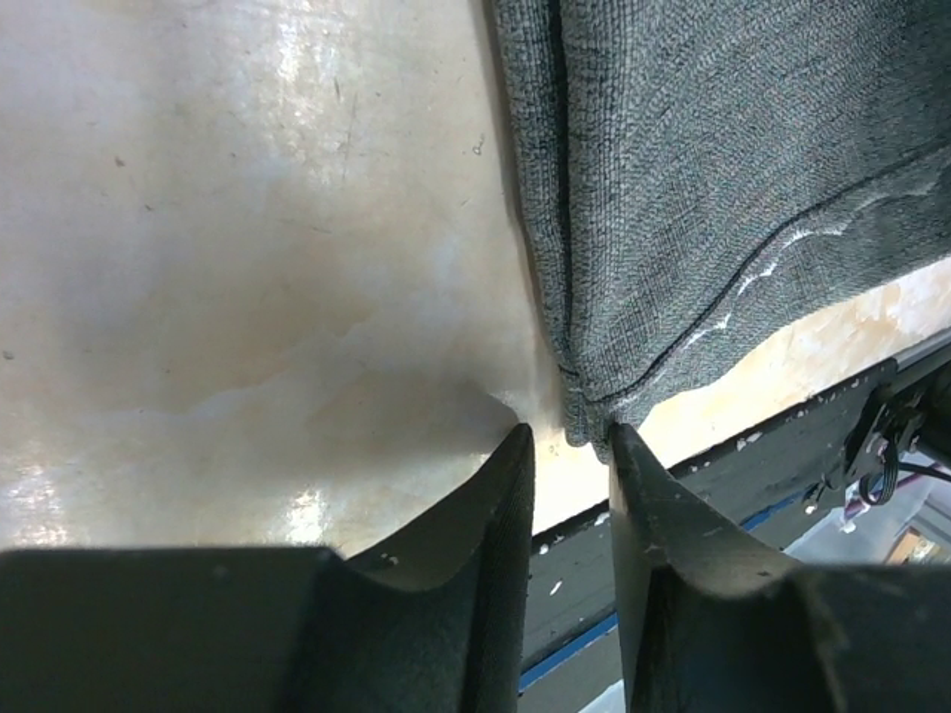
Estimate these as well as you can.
how far sideways is the napkin at (761, 150) from the tool tip
(Unit: inches) Number only. Positive means right.
Answer:
1.7
Compute the distance along the gripper's forward axis from the finger tips to the napkin at (761, 150). (Unit: inches) Number only.
Answer:
2.0
